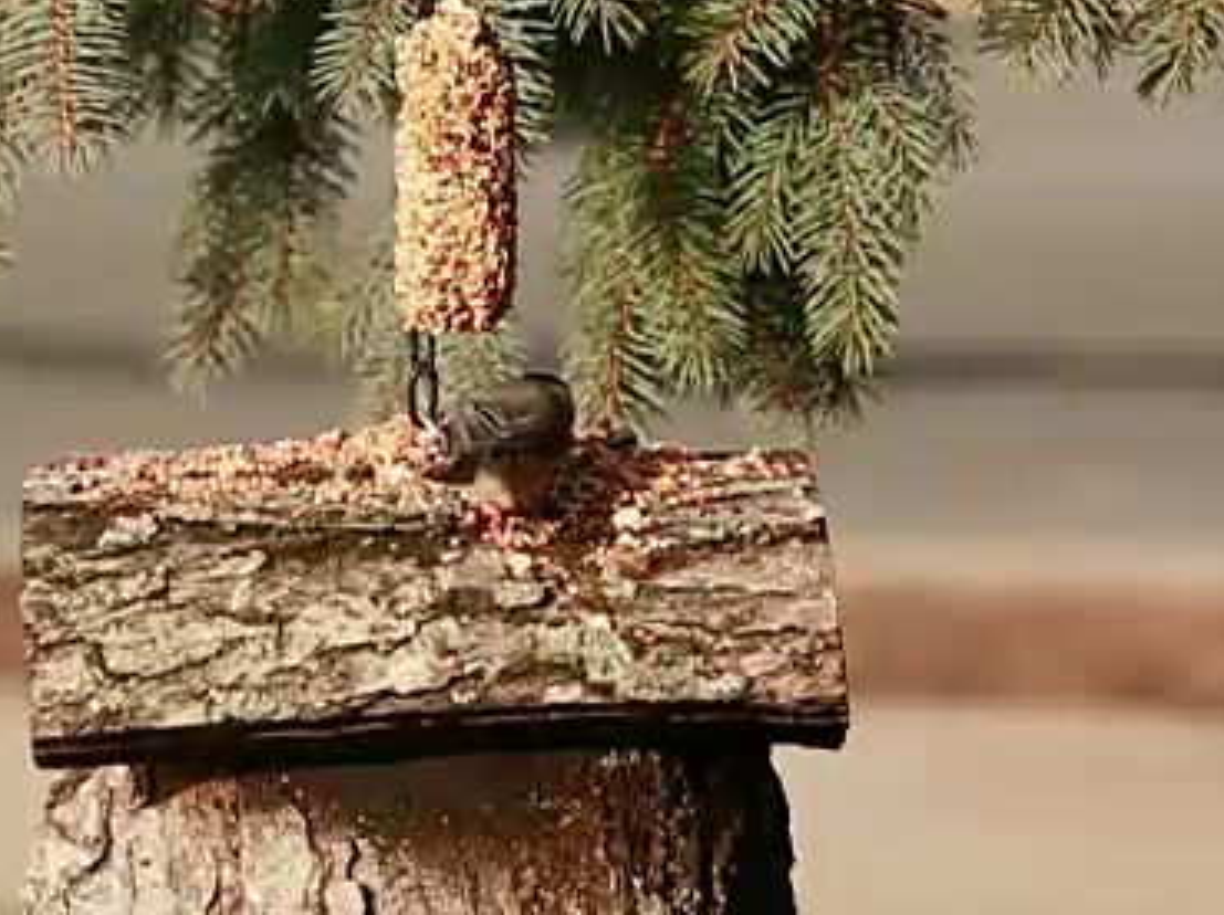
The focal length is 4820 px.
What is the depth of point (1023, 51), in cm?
270.5
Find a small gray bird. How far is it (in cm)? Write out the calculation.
Position in the image: (509, 442)
Edges: (466, 485), (568, 386)
Size in pixels = √((568 - 466)² + (485 - 386)²) = 142 px
True size ≈ 6.0 cm
Distance = focal length · true size / size in pixels = 4820 · 6.0 / 142 = 203.7 cm
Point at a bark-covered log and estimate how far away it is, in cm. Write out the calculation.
Position in the image: (419, 608)
Edges: (21, 608), (830, 608)
Size in pixels = 830 - 21 = 809 px
True size ≈ 34.0 cm
Distance = focal length · true size / size in pixels = 4820 · 34.0 / 809 = 202.6 cm
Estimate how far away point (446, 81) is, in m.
2.090
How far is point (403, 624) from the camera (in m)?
2.015
